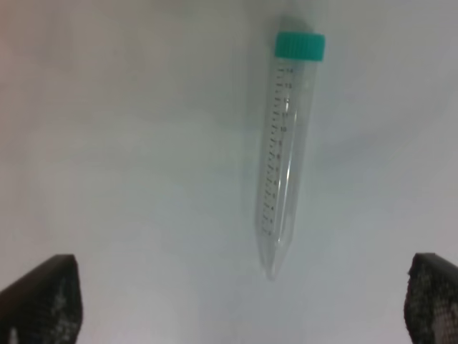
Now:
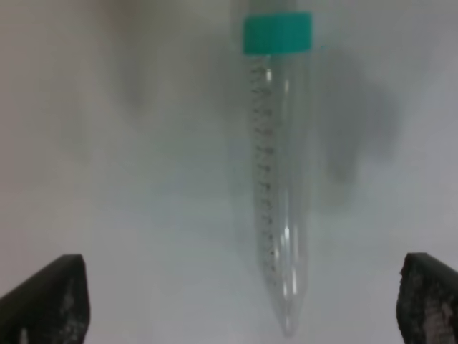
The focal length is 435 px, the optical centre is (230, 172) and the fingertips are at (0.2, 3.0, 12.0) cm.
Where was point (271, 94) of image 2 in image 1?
[292, 88]
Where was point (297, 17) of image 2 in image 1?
[316, 38]
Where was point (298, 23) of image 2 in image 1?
[317, 42]
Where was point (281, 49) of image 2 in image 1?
[304, 57]
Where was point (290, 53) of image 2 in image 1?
[309, 61]
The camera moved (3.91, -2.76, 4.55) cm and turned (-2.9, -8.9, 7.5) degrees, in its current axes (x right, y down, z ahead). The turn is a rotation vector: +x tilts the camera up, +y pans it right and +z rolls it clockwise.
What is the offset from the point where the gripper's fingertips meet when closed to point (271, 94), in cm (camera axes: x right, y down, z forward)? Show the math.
In image 1: (292, 88)
Lens distortion: small
Without the rotation = (292, 88) rotated by (2.9, 8.9, -7.5) degrees = (350, 49)
Parallax in x = 350 - 271 = 79 px
Pixels from centre = 350 - 230 = 120 px
Depth = (focal length * move right - pixels from centre * move ahead) / parallax = (435 * 3.91 - 120 * 4.55) / 79 = (1700.85 - 546) / 79 = 1154.85 / 79 = 14.6 cm
Right of the camera = (x - centre x) * depth / focal length = (271 - 230) * 14.6 / 435 = 1.4 cm
Down from the camera = (y - centre y) * depth / focal length = (94 - 172) * 14.6 / 435 = -2.6 cm
Offset = (right, down, depth) - fingertips = (1.4, -2.6, 14.6) - (0.2, 3.0, 12.0) = (1.2, -5.6, 2.6) cm
Would closing now pinch that exact spot? no
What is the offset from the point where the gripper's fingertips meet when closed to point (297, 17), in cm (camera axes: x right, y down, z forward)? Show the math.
In image 1: (316, 38)
Lens distortion: small
Without the rotation = (316, 38) rotated by (2.9, 8.9, -7.5) degrees = (370, -8)
Parallax in x = 370 - 297 = 73 px
Pixels from centre = 370 - 230 = 140 px
Depth = (focal length * move right - pixels from centre * move ahead) / parallax = (435 * 3.91 - 140 * 4.55) / 73 = (1700.85 - 637) / 73 = 1063.85 / 73 = 14.6 cm
Right of the camera = (x - centre x) * depth / focal length = (297 - 230) * 14.6 / 435 = 2.2 cm
Down from the camera = (y - centre y) * depth / focal length = (17 - 172) * 14.6 / 435 = -5.2 cm
Offset = (right, down, depth) - fingertips = (2.2, -5.2, 14.6) - (0.2, 3.0, 12.0) = (2.0, -8.2, 2.6) cm
Would closing now pinch that exact spot? no
